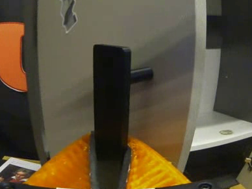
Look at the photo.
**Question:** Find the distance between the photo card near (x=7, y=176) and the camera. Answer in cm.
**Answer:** 56.2 cm

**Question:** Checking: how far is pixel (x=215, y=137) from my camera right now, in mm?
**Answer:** 463 mm

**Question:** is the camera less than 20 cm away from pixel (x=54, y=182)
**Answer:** yes

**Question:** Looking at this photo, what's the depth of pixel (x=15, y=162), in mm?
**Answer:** 662 mm

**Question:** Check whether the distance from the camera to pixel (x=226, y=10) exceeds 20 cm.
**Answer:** yes

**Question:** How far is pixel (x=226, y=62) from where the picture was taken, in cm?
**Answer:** 60.7 cm

